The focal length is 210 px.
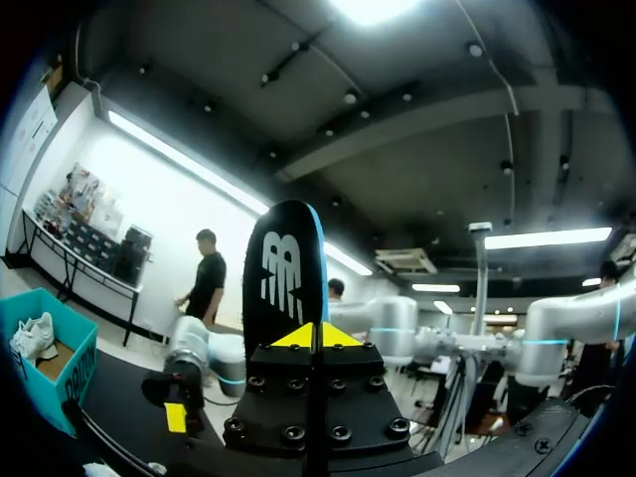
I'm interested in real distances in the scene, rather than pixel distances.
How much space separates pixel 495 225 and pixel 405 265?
79.55 inches

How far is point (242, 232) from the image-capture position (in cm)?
321.3

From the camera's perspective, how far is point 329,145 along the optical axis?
2255 mm

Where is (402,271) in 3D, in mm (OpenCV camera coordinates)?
(1884, 632, 4419)

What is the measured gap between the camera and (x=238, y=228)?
10.352 feet

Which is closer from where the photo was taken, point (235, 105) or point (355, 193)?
point (235, 105)

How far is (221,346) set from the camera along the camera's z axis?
38.8cm

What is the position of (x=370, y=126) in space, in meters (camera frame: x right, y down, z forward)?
(0.504, -1.150, 1.795)

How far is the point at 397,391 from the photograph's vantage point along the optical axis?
10.650ft

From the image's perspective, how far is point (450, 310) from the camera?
4944 millimetres

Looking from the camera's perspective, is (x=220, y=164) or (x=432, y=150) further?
(x=220, y=164)

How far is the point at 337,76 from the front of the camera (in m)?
1.62

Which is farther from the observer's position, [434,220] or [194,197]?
[434,220]

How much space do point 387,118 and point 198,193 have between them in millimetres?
2718

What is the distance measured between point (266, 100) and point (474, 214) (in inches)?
137.15

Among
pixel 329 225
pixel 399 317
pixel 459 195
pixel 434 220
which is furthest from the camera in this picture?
pixel 329 225

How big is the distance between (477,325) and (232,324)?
2757 mm

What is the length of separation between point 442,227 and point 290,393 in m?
4.04

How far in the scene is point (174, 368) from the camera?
0.859 ft

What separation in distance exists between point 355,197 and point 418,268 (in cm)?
202.5

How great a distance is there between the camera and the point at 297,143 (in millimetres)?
2775

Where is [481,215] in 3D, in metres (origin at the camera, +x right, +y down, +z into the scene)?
(2.639, -0.462, 2.640)

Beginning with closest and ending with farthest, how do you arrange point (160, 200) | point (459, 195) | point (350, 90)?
point (350, 90)
point (160, 200)
point (459, 195)
